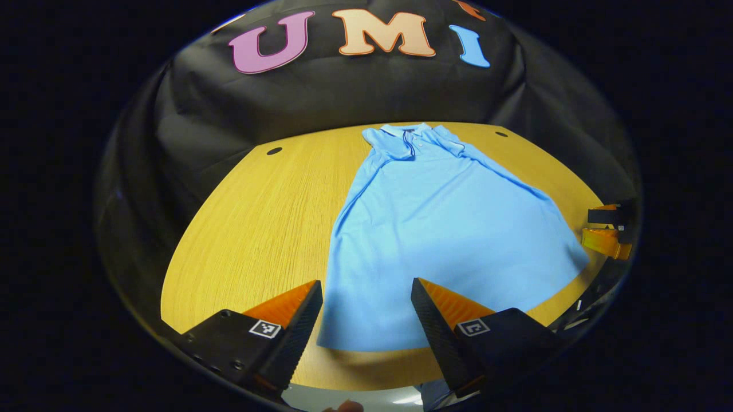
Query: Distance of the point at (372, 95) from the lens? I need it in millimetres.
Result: 508
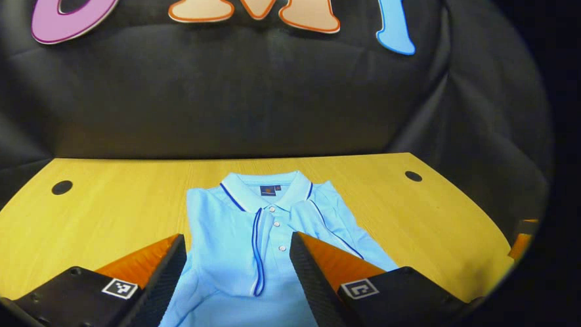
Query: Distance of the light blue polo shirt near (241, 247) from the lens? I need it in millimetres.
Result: 235
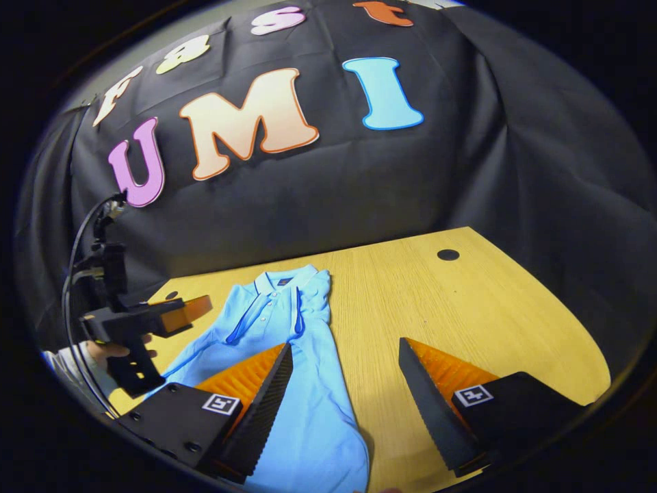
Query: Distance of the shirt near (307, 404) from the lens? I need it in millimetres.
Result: 200
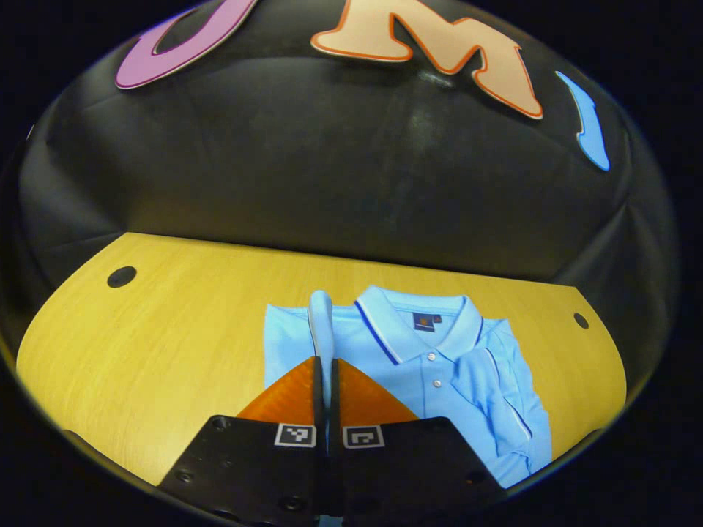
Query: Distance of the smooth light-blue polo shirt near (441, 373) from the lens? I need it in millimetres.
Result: 185
